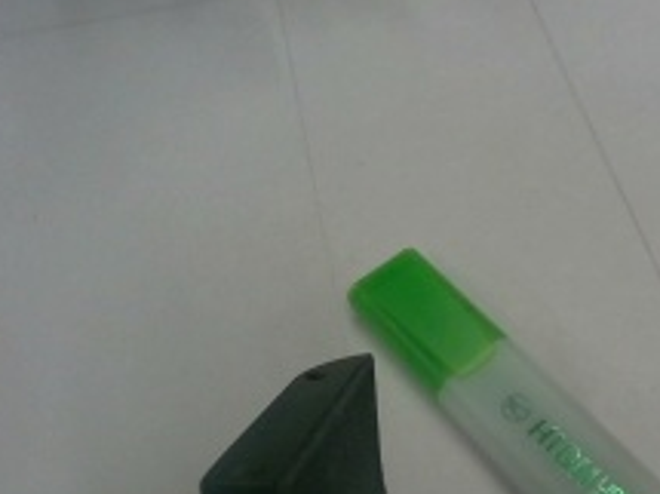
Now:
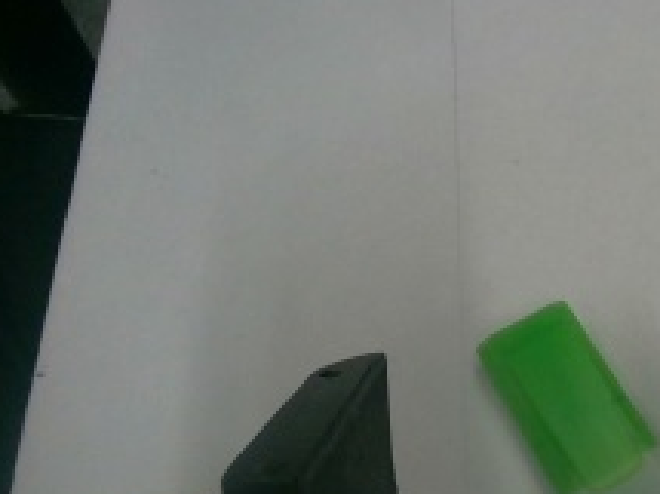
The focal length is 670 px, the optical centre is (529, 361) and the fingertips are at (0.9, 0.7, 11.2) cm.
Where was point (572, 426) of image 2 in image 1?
[434, 333]
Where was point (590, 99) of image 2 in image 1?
[415, 111]
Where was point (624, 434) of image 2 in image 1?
[477, 329]
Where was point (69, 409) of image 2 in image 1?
out of view
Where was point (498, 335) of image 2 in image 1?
[362, 280]
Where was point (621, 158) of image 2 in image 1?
[447, 148]
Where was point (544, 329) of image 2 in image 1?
[399, 268]
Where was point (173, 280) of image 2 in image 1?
[63, 300]
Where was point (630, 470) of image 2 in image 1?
[487, 356]
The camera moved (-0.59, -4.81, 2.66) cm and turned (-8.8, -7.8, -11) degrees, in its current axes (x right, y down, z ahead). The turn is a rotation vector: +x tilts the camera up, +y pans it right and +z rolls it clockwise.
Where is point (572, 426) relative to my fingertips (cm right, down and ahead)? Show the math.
In image 1: (434, 333)
Lens distortion: small
With the camera's turn undone = (434, 333) rotated by (8.8, 7.8, 11) degrees = (542, 220)
Disparity in y = 220 − 426 = -206 px
Pixels from centre = 220 − 361 = -141 px
Depth = (focal length × move down − pixels from centre × move ahead) / disparity = (670 × (-4.81) − (-141) × 2.66) / (-206) = (-3222.7 − (-375.06)) / (-206) = -2847.64 / (-206) = 13.8 cm
Right of the camera = (x − centre x) × depth / focal length = (572 − 529) × 13.8 / 670 = 0.9 cm
Down from the camera = (y − centre y) × depth / focal length = (426 − 361) × 13.8 / 670 = 1.3 cm
Offset = (right, down, depth) − fingertips = (0.9, 1.3, 13.8) − (0.9, 0.7, 11.2) = (0.0, 0.6, 2.6) cm
Between the fingers? no
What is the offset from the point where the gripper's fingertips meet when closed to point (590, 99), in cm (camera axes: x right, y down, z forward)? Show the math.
In image 1: (415, 111)
Lens distortion: small
With the camera's turn undone = (415, 111) rotated by (8.8, 7.8, 11) degrees = (565, -21)
Disparity in y = -21 − 99 = -120 px
Pixels from centre = -21 − 361 = -382 px
Depth = (focal length × move down − pixels from centre × move ahead) / disparity = (670 × (-4.81) − (-382) × 2.66) / (-120) = (-3222.7 − (-1016.12)) / (-120) = -2206.58 / (-120) = 18.4 cm
Right of the camera = (x − centre x) × depth / focal length = (590 − 529) × 18.4 / 670 = 1.7 cm
Down from the camera = (y − centre y) × depth / focal length = (99 − 361) × 18.4 / 670 = -7.2 cm
Offset = (right, down, depth) − fingertips = (1.7, -7.2, 18.4) − (0.9, 0.7, 11.2) = (0.8, -7.9, 7.2) cm
Between the fingers? no
